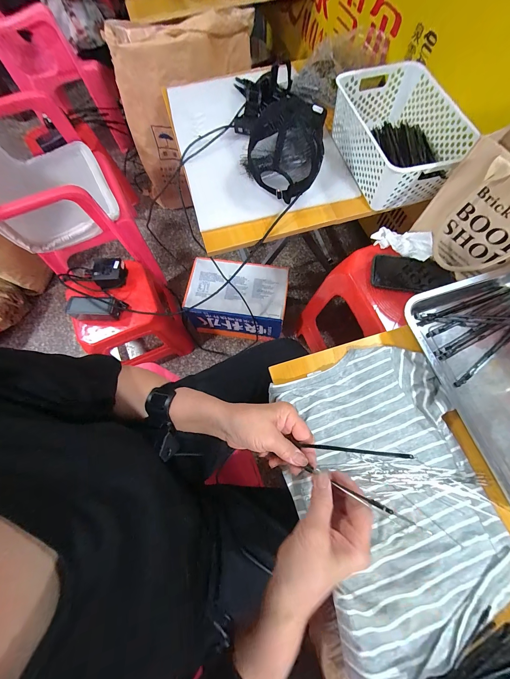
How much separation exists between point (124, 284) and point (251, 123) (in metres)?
0.560

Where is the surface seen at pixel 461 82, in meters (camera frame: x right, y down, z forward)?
(0.852, -1.063, 1.078)

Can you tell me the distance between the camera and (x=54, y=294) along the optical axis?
1.065 metres

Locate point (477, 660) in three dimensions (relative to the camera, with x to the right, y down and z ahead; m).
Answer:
(0.253, 0.365, 0.297)

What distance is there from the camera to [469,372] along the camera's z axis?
413 mm

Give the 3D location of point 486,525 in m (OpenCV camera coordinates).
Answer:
(0.308, 0.248, 0.347)

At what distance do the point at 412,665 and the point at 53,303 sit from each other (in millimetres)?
1359

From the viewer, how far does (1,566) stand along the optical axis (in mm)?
152

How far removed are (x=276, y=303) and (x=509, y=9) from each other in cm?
127.6

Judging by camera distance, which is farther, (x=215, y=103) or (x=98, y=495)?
(x=215, y=103)

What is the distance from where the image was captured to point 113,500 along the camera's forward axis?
0.757 ft

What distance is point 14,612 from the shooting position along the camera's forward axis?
0.492 feet

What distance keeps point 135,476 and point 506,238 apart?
66.0cm

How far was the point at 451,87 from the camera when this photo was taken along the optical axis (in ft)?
3.728

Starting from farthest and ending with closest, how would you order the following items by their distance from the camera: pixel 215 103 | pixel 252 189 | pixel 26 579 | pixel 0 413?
pixel 215 103 > pixel 252 189 > pixel 0 413 > pixel 26 579

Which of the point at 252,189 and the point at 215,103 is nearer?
the point at 252,189

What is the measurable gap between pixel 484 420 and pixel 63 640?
524 mm

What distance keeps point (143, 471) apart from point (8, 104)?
40.20 inches

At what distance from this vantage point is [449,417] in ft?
1.289

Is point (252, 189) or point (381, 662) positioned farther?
point (252, 189)

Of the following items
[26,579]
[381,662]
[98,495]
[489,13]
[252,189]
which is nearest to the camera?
[26,579]

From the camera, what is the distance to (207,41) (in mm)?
782

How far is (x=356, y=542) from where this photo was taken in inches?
9.91
